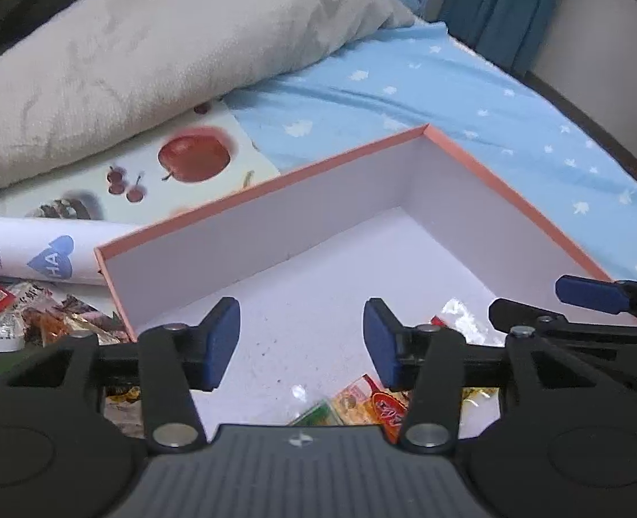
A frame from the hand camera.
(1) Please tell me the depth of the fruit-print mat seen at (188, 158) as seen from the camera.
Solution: Approximately 479mm.
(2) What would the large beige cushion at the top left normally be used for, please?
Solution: Resting or supporting the head or body
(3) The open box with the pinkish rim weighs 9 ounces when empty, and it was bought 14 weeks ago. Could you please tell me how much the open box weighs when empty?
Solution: 9 ounces
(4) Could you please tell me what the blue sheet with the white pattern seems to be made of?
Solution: It seems to be made of soft woven fabric.
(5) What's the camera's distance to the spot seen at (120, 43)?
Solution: Approximately 472mm.
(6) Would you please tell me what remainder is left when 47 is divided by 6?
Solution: The remainder is 5
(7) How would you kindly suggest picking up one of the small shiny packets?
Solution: Grip it gently by an edge, without crushing it
